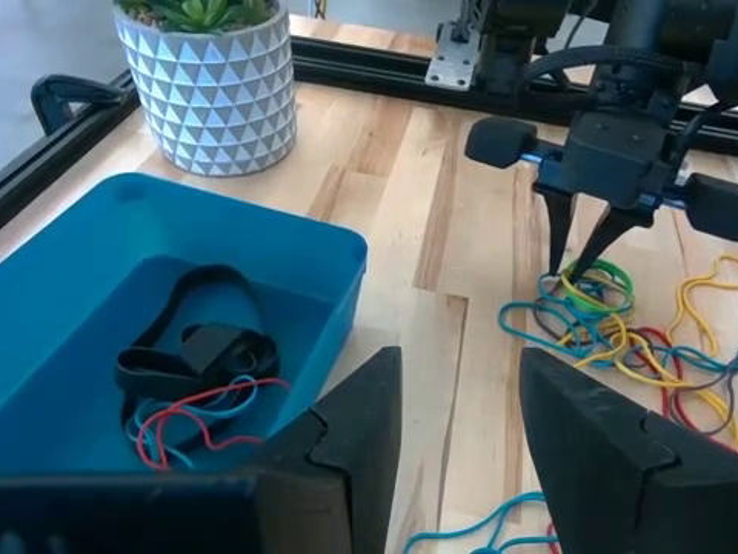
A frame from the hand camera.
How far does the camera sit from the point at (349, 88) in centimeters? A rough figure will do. 58
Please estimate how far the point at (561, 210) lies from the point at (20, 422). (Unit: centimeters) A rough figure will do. 36
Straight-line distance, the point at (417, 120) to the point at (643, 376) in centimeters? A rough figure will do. 35
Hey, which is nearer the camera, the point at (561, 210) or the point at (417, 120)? point at (561, 210)
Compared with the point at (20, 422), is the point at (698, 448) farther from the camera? No.
